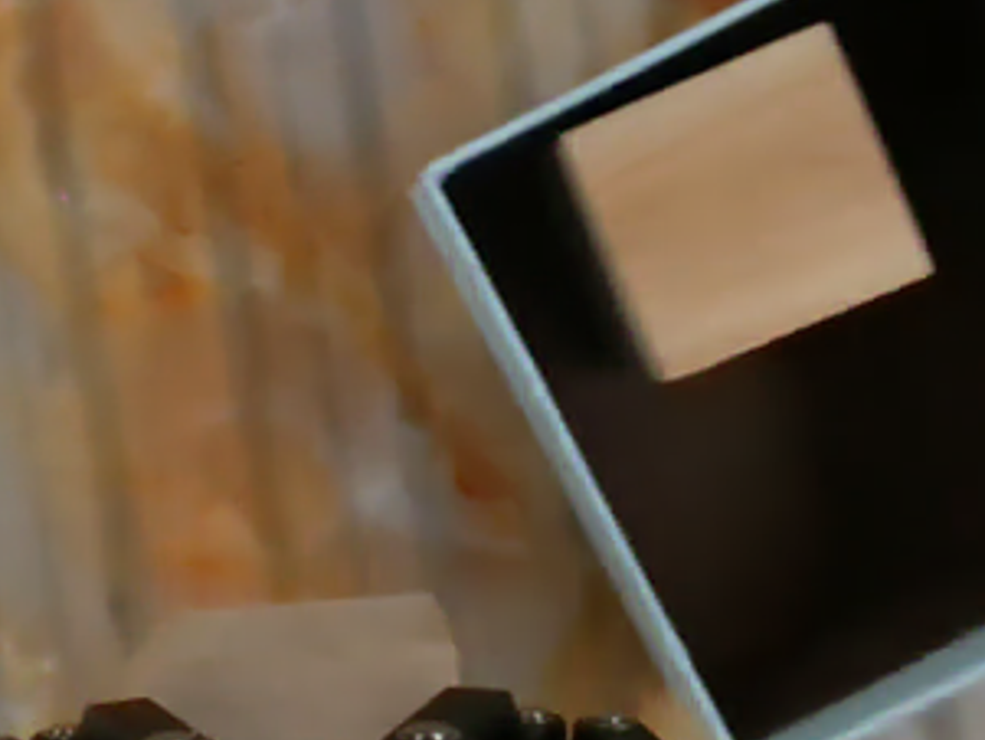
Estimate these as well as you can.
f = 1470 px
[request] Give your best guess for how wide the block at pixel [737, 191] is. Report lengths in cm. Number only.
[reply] 6.3
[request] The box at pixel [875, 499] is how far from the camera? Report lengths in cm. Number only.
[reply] 31.8
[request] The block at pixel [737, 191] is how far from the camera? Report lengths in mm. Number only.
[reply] 314
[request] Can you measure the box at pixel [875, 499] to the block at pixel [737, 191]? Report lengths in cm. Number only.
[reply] 7.3
